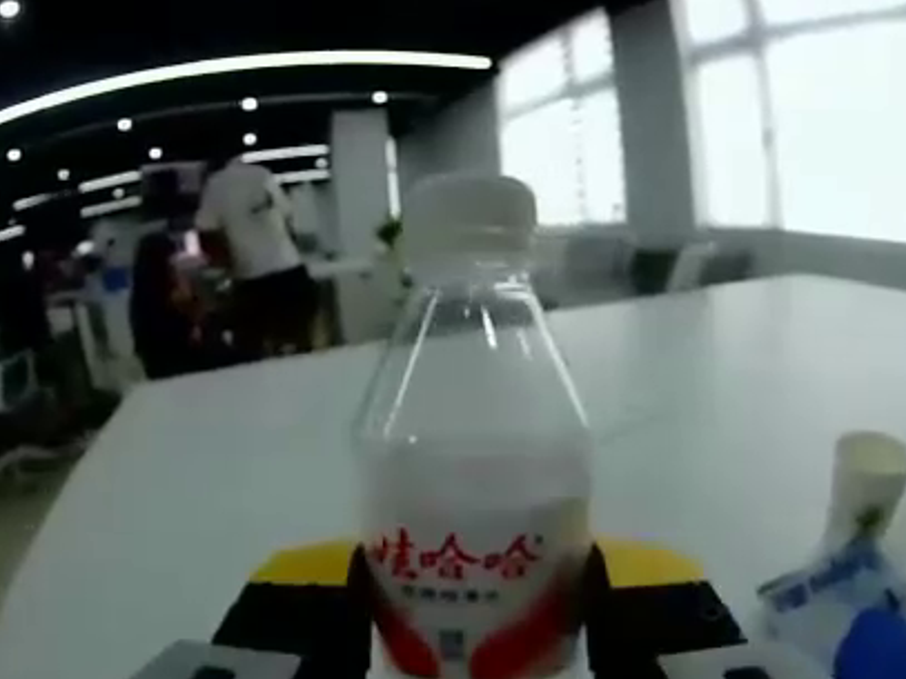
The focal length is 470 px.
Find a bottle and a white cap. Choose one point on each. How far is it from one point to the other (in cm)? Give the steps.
Bottle: at (470, 433), depth: about 8.8 cm
White cap: at (461, 210), depth: about 9.0 cm
Difference across the image: about 4.3 cm
Depth difference = 9.0 - 8.8 = 0.2 cm
Distance = sqrt(difference across the image^2 + depth difference^2) = sqrt(4.3^2 + 0.2^2) = 4.3 cm
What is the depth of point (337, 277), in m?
2.907
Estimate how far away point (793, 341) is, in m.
0.768
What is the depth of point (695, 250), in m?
1.382
